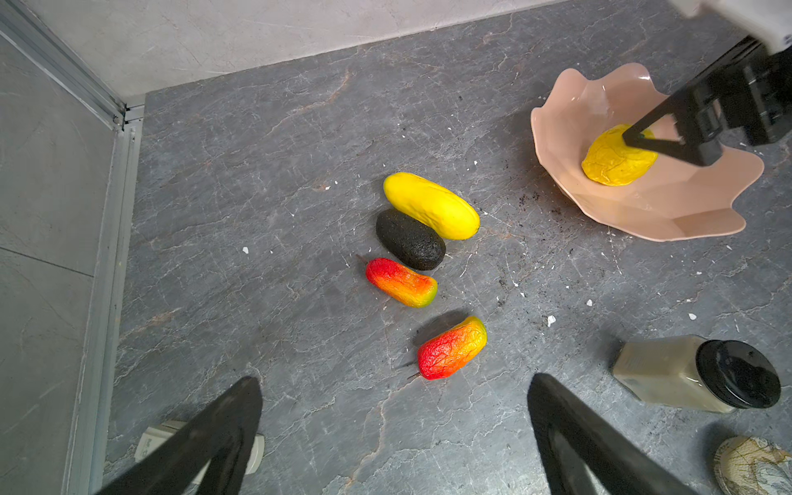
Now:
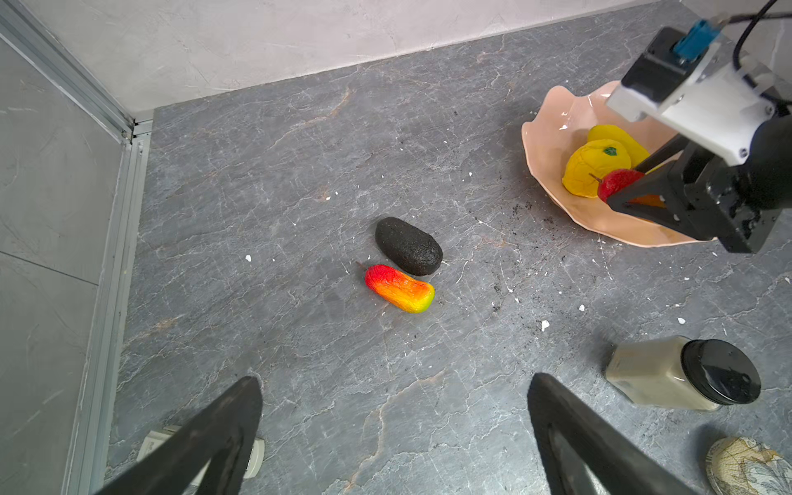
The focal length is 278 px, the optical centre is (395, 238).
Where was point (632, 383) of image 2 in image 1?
[641, 381]
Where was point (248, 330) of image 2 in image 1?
[246, 324]
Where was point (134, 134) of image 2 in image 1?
[125, 120]
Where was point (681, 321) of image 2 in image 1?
[692, 316]
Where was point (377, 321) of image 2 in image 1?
[378, 315]
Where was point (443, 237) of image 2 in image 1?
[446, 229]
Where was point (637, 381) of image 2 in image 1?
[647, 380]
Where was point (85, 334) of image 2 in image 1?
[81, 327]
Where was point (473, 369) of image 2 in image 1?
[476, 365]
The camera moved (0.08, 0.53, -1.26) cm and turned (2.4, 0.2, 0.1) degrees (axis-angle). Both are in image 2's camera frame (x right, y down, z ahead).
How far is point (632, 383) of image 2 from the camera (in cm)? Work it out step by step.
Match in image 1: (641, 381)
Lens distortion: small, but non-square pixels can throw off triangulation
Depth by eye ≈ 26.5 cm
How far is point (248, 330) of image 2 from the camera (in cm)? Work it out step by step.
Match in image 1: (246, 324)
Lens distortion: small
With the camera's turn undone = (246, 324) rotated by (-2.4, -0.2, -0.1) degrees = (243, 337)
Disparity in y = 337 - 330 = 7 px, too small to triangulate
Depth by eye ≈ 33.0 cm
